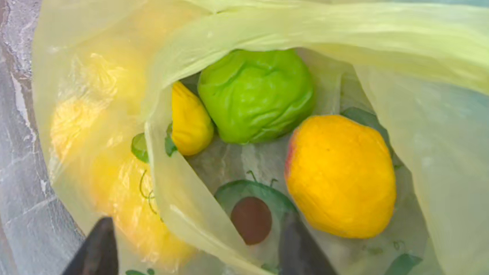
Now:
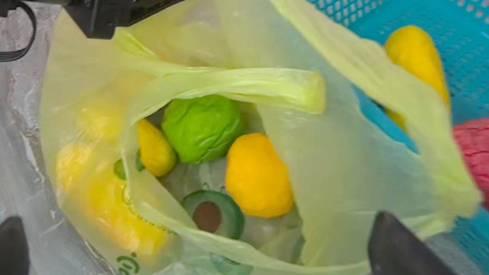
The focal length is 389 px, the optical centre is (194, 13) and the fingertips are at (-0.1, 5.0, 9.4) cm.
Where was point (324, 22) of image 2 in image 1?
out of view
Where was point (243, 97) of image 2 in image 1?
[356, 57]
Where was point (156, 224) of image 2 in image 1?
[190, 243]
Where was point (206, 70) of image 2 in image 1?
[296, 6]
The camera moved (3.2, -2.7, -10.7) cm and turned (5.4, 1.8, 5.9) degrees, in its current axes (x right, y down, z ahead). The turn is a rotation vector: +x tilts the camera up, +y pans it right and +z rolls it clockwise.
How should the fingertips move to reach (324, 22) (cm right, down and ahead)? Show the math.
In image 1: out of view, so can't triangulate
Estimated depth ≈ 21.8 cm
Right of the camera = (x - centre x) · depth / focal length = (324 - 194) · 21.8 / 389 = 7.3 cm
Down from the camera = (y - centre y) · depth / focal length = (22 - 13) · 21.8 / 389 = 0.5 cm
From the fingertips = (right, down, depth) - fingertips = (7.3, 0.5, 21.8) - (-0.1, 5.0, 9.4) = (7.4, -4.5, 12.4) cm
Between the fingers? no
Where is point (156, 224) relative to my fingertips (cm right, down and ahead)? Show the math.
In image 1: (190, 243)
Lens distortion: small
Corrected for the turn = (190, 243) rotated by (-5.4, -1.8, -5.9) degrees = (204, 295)
Disparity in y = 295 - 224 = 71 px
Pixels from centre = 295 - 13 = 282 px
Depth = (focal length · move down - pixels from centre · move ahead) / disparity = (389 · (-2.7) - 282 · (-10.7)) / 71 = (-1050.3 - (-3017.4)) / 71 = 1967.1 / 71 = 27.7 cm
Right of the camera ≈ -2.7 cm
Down from the camera ≈ 14.1 cm
From the fingertips = (right, down, depth) - fingertips = (-2.7, 14.1, 27.7) - (-0.1, 5.0, 9.4) = (-2.6, 9.1, 18.3) cm
Between the fingers? no
